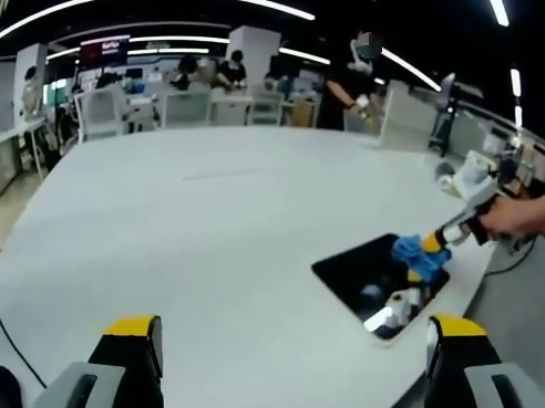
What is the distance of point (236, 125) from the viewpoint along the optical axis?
302.6 cm

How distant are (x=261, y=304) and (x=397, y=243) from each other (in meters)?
0.270

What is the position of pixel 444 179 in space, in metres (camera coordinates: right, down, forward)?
(0.729, -0.113, 0.803)

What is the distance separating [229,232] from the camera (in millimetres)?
393

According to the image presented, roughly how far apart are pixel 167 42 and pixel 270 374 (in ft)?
18.156

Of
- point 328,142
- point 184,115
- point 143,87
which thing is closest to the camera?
point 328,142

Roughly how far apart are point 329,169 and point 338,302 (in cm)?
53.5

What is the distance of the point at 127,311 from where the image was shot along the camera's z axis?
0.225 meters

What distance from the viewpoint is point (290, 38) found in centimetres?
416.6

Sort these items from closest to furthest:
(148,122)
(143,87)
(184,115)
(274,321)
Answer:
(274,321) → (184,115) → (148,122) → (143,87)

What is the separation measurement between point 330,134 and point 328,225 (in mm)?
1047

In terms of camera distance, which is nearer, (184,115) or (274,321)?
(274,321)

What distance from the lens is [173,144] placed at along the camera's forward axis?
824 mm

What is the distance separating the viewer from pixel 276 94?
10.925 ft

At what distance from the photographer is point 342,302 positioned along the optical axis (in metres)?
0.279

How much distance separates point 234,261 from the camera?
33.2 cm

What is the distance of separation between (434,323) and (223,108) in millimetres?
3140

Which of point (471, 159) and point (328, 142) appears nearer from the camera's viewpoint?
point (471, 159)

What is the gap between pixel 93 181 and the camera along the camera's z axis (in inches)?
19.85

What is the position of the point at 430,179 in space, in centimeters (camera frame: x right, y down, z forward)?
(71.3, -11.9, 89.2)

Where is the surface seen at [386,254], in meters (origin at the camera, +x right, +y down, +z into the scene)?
(0.200, 0.089, 0.374)

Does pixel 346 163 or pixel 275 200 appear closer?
pixel 275 200

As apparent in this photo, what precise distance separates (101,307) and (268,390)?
222 millimetres
